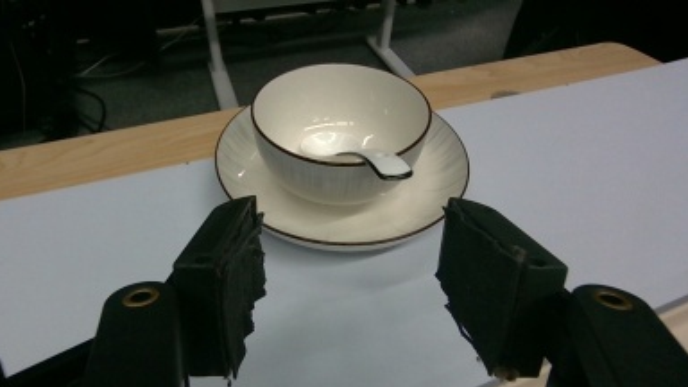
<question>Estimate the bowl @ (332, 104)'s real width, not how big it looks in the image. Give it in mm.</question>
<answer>About 106 millimeters.</answer>
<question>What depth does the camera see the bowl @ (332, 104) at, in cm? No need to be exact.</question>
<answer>I'd say 29 centimeters.</answer>
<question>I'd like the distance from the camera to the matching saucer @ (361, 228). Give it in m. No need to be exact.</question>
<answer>Close to 0.26 meters.</answer>
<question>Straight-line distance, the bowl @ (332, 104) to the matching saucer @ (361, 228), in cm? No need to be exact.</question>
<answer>Close to 10 centimeters.</answer>
